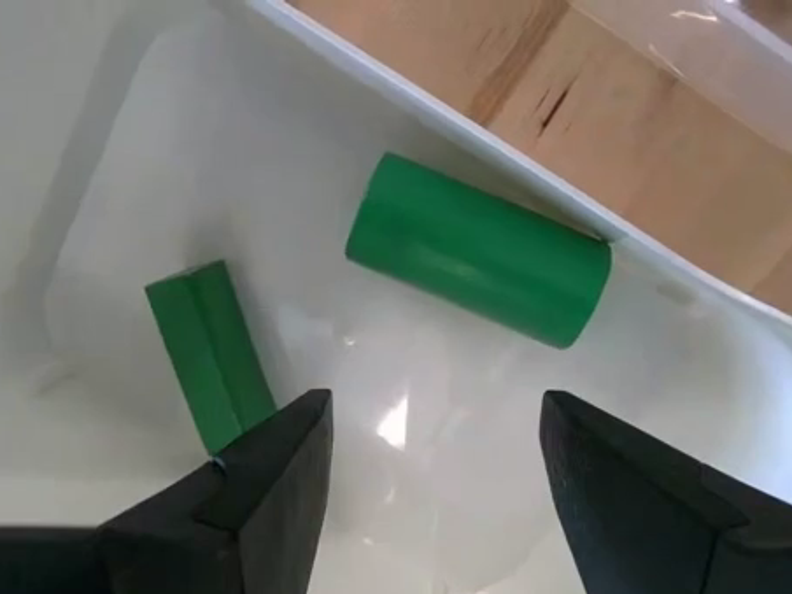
Operator: If the box drawn around the green bar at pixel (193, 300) is expanded until it covers the green cylinder at pixel (447, 237) too, which vertical edge of the box stays where it was, the left or right one?
Robot: left
Operator: Claim one: the green cylinder at pixel (447, 237) sits left of the green bar. Claim two: the green cylinder at pixel (447, 237) sits right of the green bar. Which claim is false, the first claim or the second claim?
Robot: the first claim
